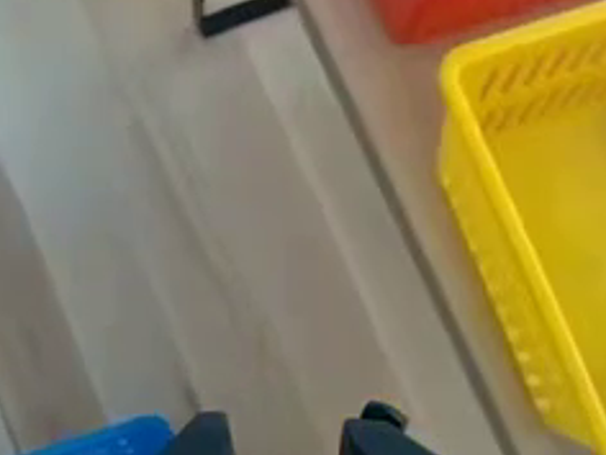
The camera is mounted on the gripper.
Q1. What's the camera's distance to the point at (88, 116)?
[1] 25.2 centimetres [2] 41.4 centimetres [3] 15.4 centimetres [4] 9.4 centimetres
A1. [2]

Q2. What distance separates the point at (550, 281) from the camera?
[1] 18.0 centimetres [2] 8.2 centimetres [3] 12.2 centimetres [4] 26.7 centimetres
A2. [4]

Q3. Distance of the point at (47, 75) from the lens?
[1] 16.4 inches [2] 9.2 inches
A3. [1]

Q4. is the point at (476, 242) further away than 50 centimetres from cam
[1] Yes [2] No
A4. [2]

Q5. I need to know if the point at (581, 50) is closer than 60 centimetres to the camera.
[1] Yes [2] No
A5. [1]

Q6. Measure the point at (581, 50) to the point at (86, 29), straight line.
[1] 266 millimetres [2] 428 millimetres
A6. [1]

